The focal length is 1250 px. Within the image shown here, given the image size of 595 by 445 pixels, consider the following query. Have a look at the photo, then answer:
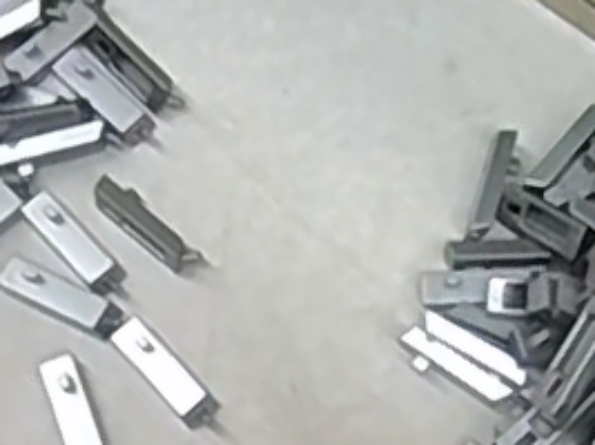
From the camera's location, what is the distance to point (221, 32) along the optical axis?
0.928 ft

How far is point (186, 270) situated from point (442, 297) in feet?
0.176

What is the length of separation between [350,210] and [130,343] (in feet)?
0.177

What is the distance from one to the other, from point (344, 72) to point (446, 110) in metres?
0.024

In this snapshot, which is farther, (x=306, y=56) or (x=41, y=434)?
(x=306, y=56)

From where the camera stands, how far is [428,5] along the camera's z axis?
28.3cm

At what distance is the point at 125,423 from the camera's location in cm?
25.2

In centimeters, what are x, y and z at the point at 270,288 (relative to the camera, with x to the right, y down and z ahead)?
(-0.6, 1.4, 26.1)

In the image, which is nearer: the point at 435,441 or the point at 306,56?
the point at 435,441

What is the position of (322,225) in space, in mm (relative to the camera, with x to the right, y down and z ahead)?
(5, 1, 266)

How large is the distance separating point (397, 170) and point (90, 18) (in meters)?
0.076

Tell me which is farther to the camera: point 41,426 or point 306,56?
point 306,56

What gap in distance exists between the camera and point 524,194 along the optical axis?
0.257 metres

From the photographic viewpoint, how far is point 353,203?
267 mm

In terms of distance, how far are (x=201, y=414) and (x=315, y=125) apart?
0.068 m

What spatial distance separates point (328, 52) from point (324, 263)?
0.050m

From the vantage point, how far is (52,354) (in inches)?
10.06

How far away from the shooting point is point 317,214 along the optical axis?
0.875 feet

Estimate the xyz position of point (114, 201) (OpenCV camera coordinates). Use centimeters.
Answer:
(-3.8, -0.4, 26.5)

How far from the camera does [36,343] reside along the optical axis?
258mm

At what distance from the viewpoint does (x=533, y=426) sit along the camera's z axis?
23.7 cm
